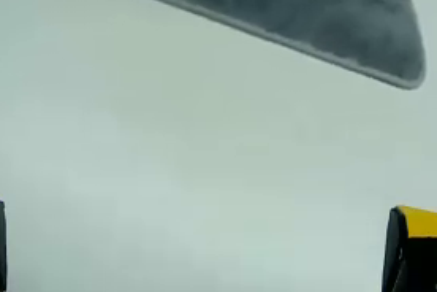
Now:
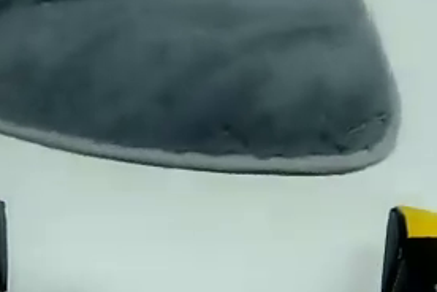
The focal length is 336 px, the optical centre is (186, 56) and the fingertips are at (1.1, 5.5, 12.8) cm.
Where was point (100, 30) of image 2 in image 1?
out of view
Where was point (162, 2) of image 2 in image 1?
out of view
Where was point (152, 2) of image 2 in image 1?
out of view
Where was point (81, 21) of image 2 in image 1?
out of view
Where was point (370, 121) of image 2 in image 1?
[410, 65]
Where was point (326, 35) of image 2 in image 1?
[388, 6]
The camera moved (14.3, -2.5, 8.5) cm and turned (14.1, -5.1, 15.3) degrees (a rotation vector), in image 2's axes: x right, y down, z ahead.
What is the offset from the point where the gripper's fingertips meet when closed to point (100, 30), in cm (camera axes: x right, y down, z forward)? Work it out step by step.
Same point in image 1: out of view, so can't triangulate
Depth by eye: about 30.2 cm
Right of the camera: about -7.9 cm
Down from the camera: about -2.4 cm
Offset = (right, down, depth) - fingertips = (-7.9, -2.4, 30.2) - (1.1, 5.5, 12.8) = (-9.0, -7.9, 17.4) cm
Would closing now pinch that exact spot? no
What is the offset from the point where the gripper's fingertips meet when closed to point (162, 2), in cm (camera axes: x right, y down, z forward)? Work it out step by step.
Same point in image 1: out of view, so can't triangulate
Depth by eye: about 33.4 cm
Right of the camera = (x - centre x) * depth / focal length = (162 - 186) * 33.4 / 336 = -2.4 cm
Down from the camera = (y - centre y) * depth / focal length = (2 - 56) * 33.4 / 336 = -5.4 cm
Offset = (right, down, depth) - fingertips = (-2.4, -5.4, 33.4) - (1.1, 5.5, 12.8) = (-3.5, -10.9, 20.6) cm
Would closing now pinch that exact spot? no
